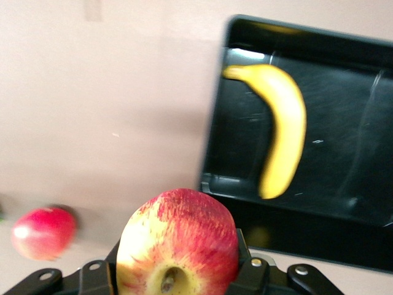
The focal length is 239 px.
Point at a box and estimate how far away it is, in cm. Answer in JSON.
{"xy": [344, 184], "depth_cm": 35.5}
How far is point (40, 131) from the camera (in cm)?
36.0
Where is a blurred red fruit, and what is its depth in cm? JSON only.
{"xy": [44, 232], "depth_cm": 34.3}
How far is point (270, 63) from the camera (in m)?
0.312
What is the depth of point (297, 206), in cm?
37.2
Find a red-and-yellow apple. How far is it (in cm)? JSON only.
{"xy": [179, 236], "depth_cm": 11.2}
